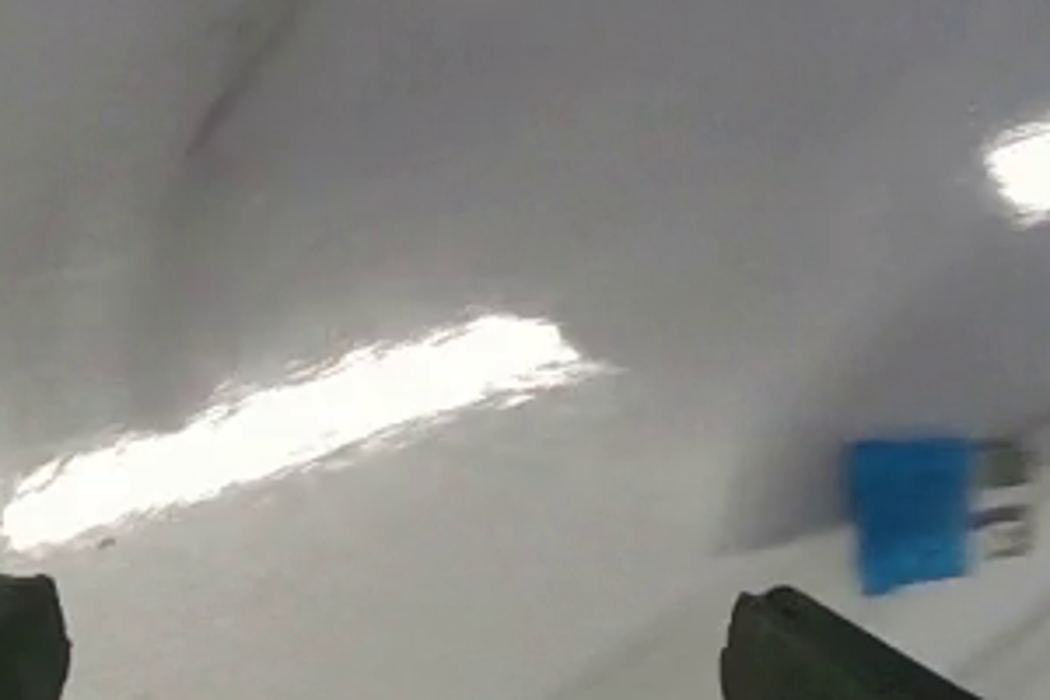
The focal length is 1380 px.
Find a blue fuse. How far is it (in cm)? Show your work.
Location: (943, 505)
Edges: (853, 517), (1031, 507)
Span in pixels = sqrt((1031 - 853)^2 + (517 - 507)^2) = 178 px
Physical span: about 2.0 cm
Distance from the camera = focal length * physical span / span in pixels = 1380 * 2.0 / 178 = 15.5 cm
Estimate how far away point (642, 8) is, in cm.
12.6
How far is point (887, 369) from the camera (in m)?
0.144
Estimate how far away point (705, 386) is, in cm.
14.8
